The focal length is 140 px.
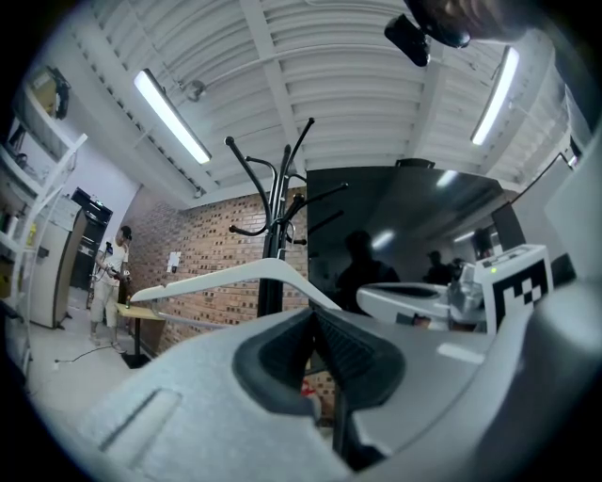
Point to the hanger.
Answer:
(255,276)

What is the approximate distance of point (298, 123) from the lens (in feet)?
4.064

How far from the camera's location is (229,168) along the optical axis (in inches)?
67.27

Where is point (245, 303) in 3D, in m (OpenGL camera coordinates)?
(-0.534, -0.562, -1.126)

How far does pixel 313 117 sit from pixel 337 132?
0.302 metres

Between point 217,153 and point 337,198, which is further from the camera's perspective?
point 217,153

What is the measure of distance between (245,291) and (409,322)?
1306mm

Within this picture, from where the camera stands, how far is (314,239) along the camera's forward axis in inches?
17.22

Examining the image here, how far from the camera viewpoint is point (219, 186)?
6.428ft

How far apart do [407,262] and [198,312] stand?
5.651 feet

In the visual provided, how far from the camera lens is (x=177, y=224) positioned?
1713mm

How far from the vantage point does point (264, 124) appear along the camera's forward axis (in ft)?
4.015

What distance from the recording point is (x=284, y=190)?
0.380 meters

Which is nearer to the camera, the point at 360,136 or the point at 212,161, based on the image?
the point at 360,136

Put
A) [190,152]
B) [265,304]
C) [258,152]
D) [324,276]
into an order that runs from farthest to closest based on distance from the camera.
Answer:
[258,152], [190,152], [324,276], [265,304]

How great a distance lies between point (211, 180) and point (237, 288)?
171.5 centimetres

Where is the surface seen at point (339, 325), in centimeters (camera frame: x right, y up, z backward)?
(2.1, -5.4, -8.1)

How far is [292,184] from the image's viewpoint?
1.624 metres
